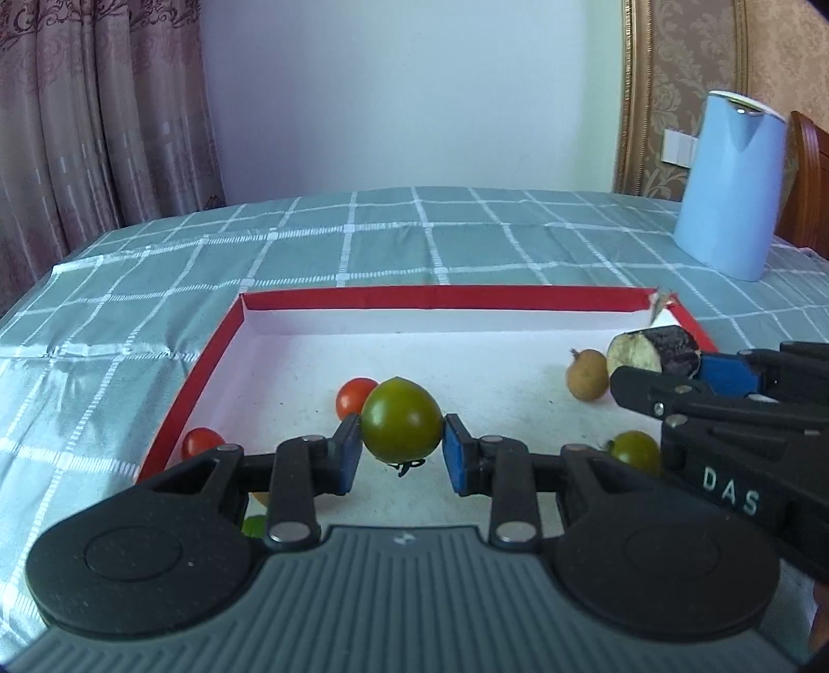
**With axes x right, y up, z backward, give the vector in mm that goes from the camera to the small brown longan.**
(104, -27, -200)

